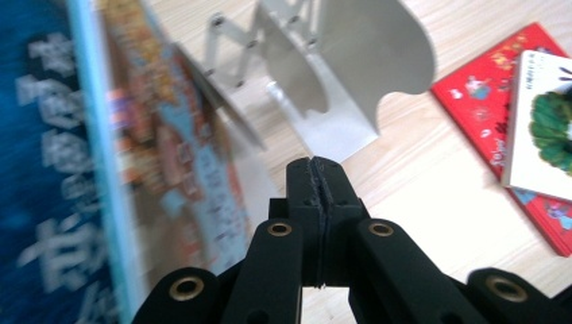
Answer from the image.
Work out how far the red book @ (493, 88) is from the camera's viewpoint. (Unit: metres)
Looks like 0.366 m.

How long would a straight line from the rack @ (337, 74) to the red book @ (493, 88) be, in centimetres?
Straight line: 19.6 cm.

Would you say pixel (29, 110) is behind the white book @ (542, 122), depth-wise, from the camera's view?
No.

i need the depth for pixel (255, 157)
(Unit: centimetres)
Estimated at 36.1 cm.

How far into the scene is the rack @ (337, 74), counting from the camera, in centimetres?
That's 36.9 cm.

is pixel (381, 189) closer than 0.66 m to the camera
Yes.

